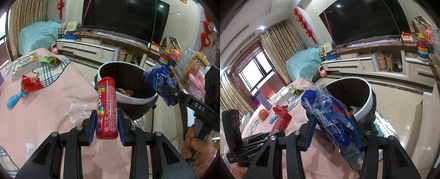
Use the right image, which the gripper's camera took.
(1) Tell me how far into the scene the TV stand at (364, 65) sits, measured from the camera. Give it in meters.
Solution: 0.978
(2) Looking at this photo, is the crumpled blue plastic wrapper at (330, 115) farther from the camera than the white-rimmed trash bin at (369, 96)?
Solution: no
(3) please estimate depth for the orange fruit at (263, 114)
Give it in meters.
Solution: 0.467
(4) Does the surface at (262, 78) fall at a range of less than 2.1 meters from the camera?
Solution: no
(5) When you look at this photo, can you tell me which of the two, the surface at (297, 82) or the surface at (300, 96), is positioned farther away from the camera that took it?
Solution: surface at (297, 82)
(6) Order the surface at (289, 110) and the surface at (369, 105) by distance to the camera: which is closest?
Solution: surface at (369, 105)
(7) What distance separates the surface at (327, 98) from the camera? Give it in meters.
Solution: 0.112
